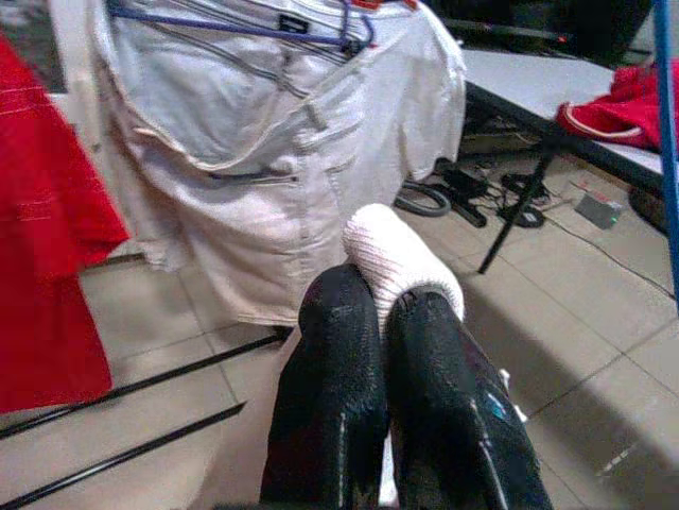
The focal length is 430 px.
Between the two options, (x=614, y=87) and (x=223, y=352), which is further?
(x=223, y=352)

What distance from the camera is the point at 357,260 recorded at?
3.39 inches

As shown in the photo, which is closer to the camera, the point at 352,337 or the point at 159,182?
the point at 352,337

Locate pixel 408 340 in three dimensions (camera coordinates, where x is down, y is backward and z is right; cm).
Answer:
(1.4, -6.8, 1.0)

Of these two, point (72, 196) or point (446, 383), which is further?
point (72, 196)

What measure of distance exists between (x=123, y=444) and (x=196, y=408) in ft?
0.445

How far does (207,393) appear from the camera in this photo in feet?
2.829

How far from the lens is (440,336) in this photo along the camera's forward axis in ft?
0.219

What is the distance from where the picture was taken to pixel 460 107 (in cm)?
66.6

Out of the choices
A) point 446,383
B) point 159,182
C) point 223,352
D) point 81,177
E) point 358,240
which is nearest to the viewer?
point 446,383

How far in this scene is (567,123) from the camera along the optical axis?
1.950 feet

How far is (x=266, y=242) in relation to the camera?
0.635m

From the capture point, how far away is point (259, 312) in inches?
29.40

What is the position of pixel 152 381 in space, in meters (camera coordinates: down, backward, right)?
(0.252, -0.847, -0.375)

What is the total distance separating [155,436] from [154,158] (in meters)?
0.527

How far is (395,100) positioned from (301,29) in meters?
0.205

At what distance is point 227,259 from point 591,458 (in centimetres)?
88.8

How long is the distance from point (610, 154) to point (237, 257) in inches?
21.25

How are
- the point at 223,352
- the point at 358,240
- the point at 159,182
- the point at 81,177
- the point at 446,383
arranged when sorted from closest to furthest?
the point at 446,383 → the point at 358,240 → the point at 81,177 → the point at 159,182 → the point at 223,352

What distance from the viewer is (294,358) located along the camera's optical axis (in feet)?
0.230

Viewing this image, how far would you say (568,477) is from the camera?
35.48 inches

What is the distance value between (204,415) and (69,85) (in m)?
0.659

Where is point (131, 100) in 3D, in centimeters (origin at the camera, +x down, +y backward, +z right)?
(-18.2, -51.1, -25.2)
